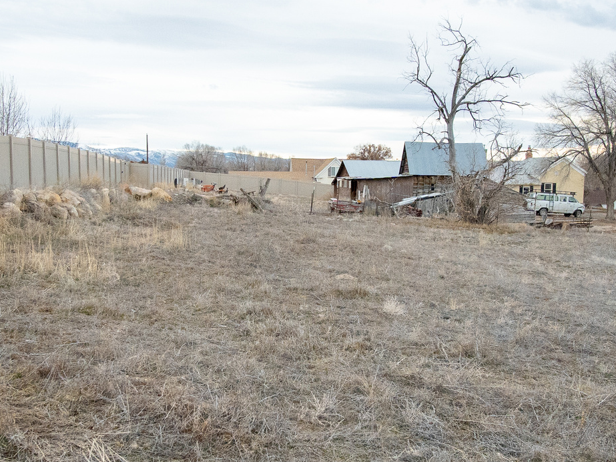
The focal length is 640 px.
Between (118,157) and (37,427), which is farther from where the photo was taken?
(118,157)

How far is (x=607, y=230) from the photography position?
117 ft

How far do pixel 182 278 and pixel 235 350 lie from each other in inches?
174

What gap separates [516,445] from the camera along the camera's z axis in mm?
4570

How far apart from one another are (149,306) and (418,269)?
24.6 ft

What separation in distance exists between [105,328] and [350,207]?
3271 centimetres

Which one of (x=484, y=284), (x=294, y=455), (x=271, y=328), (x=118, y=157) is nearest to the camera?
(x=294, y=455)

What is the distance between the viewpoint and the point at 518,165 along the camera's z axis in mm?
33200

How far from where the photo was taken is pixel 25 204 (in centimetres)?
1667

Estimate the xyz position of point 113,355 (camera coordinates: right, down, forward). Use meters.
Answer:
(-1.84, 1.18, 5.98)

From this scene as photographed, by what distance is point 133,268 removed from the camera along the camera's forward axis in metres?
11.4

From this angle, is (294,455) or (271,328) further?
(271,328)

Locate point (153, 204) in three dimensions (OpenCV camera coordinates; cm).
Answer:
(-648, -105, 2664)

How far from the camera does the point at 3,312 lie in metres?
7.28

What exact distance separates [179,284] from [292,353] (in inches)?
155

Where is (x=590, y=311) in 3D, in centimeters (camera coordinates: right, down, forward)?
(457, 133, 1044)

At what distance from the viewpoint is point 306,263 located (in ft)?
45.6

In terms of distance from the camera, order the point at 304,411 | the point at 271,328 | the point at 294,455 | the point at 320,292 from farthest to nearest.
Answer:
the point at 320,292 → the point at 271,328 → the point at 304,411 → the point at 294,455

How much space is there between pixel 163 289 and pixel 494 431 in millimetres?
6116

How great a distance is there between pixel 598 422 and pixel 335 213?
32474mm

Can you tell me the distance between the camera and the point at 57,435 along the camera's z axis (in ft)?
13.7

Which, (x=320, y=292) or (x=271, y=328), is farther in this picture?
(x=320, y=292)

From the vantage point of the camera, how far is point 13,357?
5.70 m
